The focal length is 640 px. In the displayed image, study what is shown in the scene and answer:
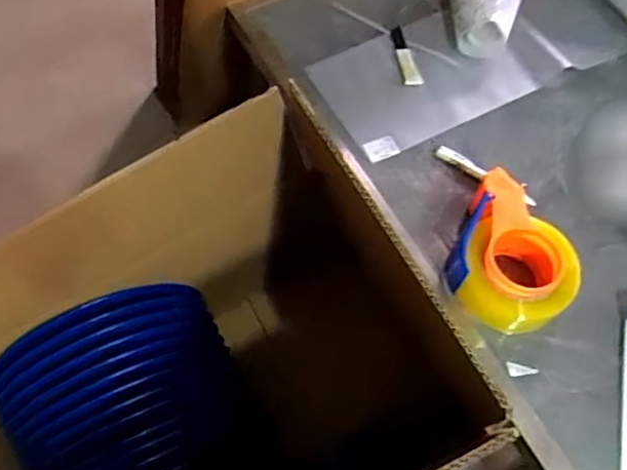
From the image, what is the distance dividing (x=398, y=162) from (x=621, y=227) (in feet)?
0.878

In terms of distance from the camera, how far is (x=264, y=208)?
2.766 feet

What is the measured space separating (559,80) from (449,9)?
17.5cm

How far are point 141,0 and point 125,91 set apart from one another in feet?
0.849

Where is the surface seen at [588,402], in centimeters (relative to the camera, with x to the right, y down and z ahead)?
(28.4, 17.4, 70.0)

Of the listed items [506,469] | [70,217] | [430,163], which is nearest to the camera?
[70,217]

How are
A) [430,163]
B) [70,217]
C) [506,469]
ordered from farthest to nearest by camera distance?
[506,469] → [430,163] → [70,217]

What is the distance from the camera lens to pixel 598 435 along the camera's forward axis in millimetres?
681

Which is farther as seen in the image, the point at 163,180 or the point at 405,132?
the point at 405,132

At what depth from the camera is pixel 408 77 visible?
2.905 ft

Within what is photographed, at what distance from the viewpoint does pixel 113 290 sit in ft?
2.662

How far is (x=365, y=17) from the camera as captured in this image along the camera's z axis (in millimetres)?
927

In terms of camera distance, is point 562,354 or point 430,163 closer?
point 562,354

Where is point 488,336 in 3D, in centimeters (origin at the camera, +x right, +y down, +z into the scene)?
(19.1, 11.1, 72.7)

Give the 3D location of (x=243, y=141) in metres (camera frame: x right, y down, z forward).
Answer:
(-0.075, -0.100, 0.674)

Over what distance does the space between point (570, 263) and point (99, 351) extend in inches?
21.93

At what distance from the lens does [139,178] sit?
0.634m

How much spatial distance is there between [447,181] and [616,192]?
0.196 meters

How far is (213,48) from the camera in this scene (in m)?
1.056

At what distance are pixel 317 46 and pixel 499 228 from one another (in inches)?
14.41

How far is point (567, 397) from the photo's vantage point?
70.2cm

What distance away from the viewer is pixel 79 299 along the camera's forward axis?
30.74 inches

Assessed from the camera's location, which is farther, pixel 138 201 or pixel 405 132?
pixel 405 132
